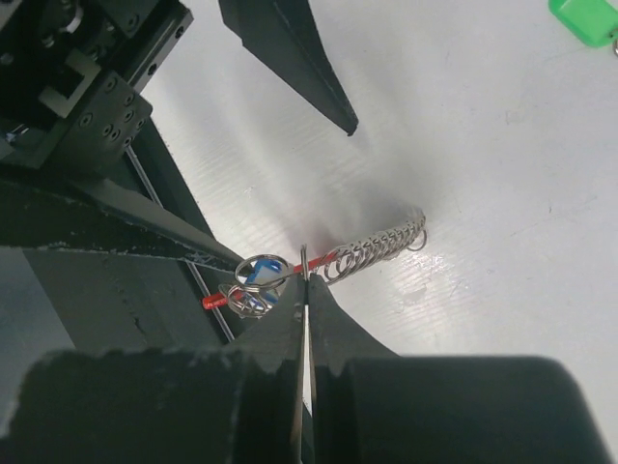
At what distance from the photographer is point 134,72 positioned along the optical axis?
0.507 feet

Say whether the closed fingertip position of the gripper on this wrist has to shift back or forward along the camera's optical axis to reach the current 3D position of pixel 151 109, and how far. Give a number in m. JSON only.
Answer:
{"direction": "forward", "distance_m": 0.019}

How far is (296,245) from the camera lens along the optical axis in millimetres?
287

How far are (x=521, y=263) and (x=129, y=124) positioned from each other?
0.835 feet

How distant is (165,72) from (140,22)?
182mm

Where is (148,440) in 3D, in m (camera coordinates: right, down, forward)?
(-0.013, 0.016, 0.029)

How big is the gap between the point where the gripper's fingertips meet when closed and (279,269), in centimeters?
1.2

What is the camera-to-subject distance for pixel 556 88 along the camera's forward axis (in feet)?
0.793

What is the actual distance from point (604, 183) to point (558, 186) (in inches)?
1.09

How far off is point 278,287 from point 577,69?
0.239m

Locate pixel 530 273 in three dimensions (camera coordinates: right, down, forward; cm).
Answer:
(15.4, 2.5, 26.0)

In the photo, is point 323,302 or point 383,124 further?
point 383,124

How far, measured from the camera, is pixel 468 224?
0.863ft

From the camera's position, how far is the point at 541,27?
0.783 feet

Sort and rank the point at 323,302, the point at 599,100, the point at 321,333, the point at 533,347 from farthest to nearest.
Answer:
the point at 533,347
the point at 599,100
the point at 323,302
the point at 321,333

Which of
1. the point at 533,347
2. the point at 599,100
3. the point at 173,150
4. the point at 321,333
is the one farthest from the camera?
the point at 173,150

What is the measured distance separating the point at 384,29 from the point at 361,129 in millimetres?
68

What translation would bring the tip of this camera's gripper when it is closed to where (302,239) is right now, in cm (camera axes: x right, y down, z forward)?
(-0.4, -1.6, 13.7)

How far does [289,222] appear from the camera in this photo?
286 mm

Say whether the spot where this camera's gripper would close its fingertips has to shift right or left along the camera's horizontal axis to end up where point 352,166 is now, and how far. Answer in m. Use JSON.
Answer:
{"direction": "right", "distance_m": 0.032}

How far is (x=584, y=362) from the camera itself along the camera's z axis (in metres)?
0.262

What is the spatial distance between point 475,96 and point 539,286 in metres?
0.138

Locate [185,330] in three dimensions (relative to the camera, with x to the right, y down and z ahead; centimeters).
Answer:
(-10.3, 7.7, 31.2)

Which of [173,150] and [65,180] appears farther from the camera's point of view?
[173,150]

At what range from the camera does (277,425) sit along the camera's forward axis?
56 millimetres

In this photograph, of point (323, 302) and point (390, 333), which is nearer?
point (323, 302)

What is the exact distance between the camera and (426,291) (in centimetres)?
27.5
